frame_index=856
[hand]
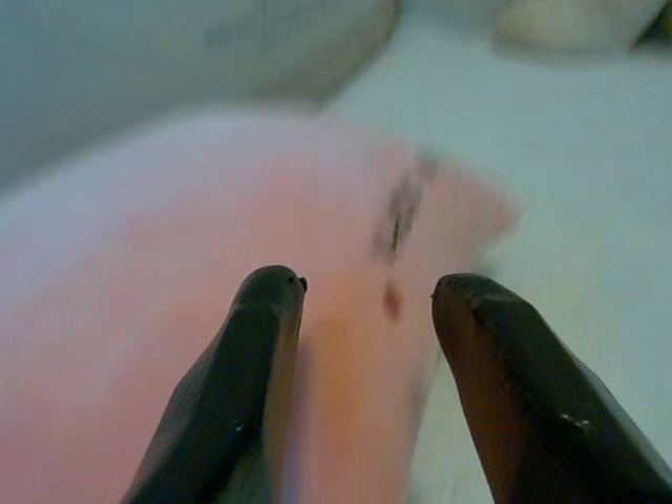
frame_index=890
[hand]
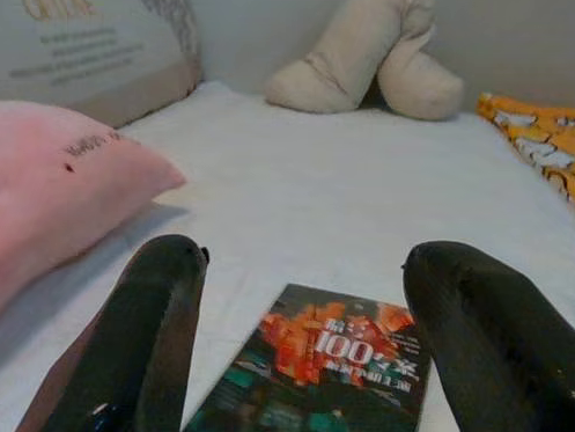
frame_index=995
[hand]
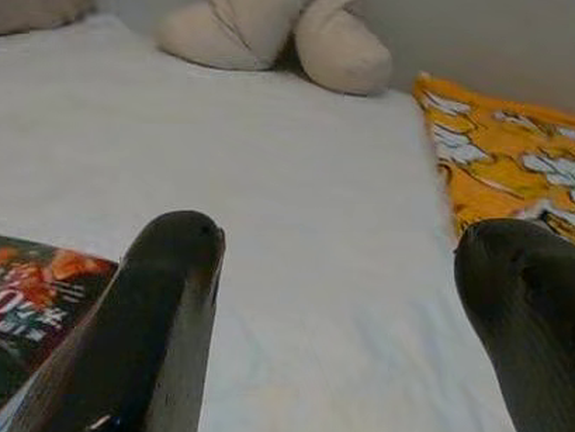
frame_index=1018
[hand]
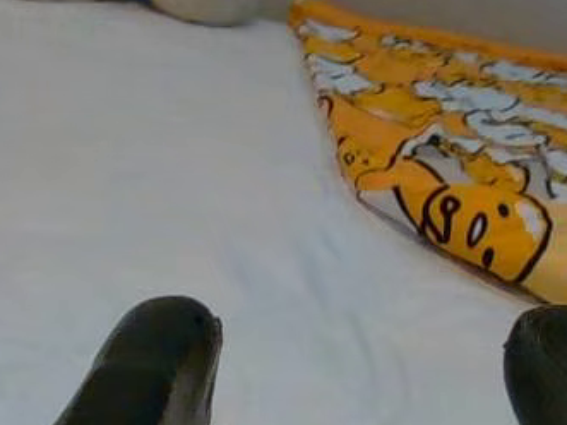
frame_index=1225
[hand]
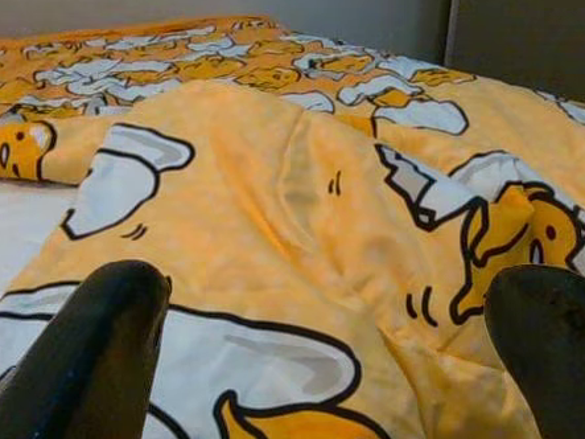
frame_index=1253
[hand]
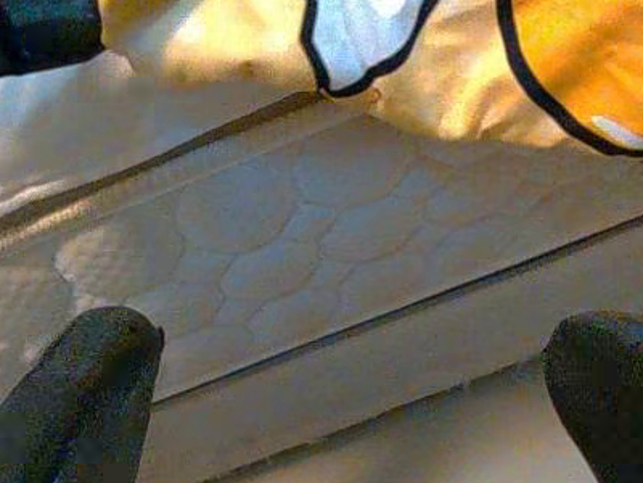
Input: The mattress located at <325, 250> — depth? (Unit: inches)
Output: 15.5
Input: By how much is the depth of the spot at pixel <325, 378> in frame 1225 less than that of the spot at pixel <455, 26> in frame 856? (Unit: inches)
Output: 20.9
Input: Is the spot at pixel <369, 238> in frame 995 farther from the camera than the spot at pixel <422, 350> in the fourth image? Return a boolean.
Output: True
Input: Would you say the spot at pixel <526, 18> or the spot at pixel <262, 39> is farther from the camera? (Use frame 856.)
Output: spot at pixel <526, 18>
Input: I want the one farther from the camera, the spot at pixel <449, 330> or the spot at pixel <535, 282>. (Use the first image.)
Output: spot at pixel <535, 282>
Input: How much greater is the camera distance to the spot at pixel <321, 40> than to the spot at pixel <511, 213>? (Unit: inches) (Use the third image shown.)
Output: 15.5
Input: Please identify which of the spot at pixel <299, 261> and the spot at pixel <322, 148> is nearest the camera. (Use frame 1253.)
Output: spot at pixel <322, 148>
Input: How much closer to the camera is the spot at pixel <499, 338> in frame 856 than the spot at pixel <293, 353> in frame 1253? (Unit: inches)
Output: 16.8
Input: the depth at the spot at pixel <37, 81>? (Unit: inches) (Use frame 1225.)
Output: 36.7
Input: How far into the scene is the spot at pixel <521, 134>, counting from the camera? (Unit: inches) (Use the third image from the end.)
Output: 32.6
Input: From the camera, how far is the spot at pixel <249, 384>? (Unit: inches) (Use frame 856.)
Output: 2.4
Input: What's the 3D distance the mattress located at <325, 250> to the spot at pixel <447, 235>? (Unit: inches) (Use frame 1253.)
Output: 3.3
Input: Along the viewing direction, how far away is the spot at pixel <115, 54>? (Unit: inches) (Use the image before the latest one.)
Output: 43.2
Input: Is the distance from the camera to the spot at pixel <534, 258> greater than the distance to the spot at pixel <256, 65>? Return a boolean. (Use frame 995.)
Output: False
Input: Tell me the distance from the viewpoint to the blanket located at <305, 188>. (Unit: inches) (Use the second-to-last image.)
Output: 17.7
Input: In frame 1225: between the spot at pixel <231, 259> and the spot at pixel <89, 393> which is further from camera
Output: spot at pixel <231, 259>
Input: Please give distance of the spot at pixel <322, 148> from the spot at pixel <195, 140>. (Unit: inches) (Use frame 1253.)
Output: 2.5
